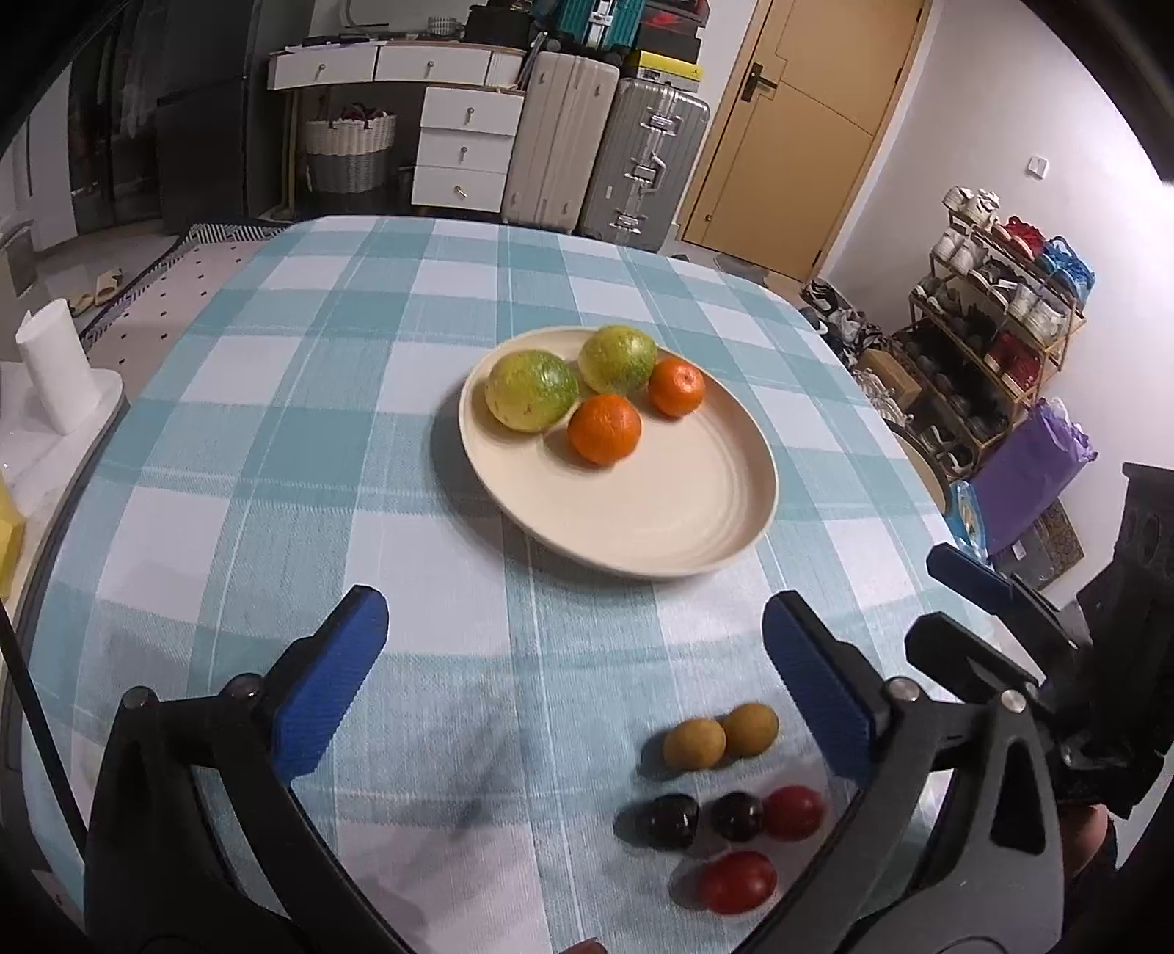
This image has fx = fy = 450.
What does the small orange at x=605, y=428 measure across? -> 1.6 inches
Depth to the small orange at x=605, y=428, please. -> 9.6 inches
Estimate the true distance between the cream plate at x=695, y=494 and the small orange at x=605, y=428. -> 2.9 inches
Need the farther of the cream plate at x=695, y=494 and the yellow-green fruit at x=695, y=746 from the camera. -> the cream plate
